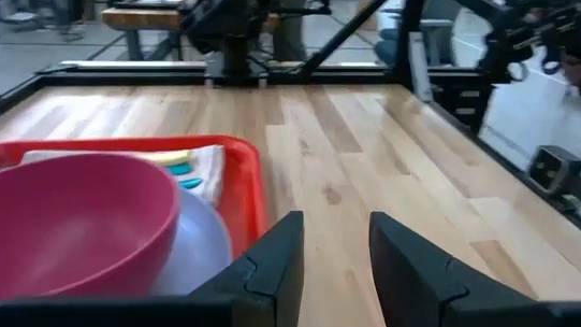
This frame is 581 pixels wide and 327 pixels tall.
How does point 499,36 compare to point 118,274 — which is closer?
point 118,274

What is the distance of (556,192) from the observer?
0.389 meters

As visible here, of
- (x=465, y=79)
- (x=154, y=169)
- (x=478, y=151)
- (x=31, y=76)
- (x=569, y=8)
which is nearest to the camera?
(x=154, y=169)

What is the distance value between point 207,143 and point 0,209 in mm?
245

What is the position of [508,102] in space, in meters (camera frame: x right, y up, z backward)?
(2.024, 0.563, -3.107)

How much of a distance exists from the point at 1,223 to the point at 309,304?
9.47 inches

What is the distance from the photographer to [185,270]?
0.297 meters

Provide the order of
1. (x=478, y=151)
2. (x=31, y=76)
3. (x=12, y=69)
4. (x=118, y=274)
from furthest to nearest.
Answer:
(x=12, y=69) → (x=31, y=76) → (x=478, y=151) → (x=118, y=274)

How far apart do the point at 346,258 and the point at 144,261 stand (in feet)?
0.585

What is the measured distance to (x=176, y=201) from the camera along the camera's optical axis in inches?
9.79

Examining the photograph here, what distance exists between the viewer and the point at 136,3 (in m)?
1.812

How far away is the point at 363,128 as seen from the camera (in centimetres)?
57.8

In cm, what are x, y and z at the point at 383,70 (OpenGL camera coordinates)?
(21.9, 21.7, -80.5)

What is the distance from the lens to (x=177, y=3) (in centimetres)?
174.7

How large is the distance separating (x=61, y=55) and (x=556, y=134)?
488.1cm

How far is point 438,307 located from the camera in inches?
2.31

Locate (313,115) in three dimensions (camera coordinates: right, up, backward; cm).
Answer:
(4.1, 8.5, -62.4)

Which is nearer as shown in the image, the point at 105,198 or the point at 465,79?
the point at 105,198

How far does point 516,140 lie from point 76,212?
110.40 inches

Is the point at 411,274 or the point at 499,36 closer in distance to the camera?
the point at 411,274

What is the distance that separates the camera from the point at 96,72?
768 mm

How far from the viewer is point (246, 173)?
0.439m

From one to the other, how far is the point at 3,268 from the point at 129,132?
312 millimetres
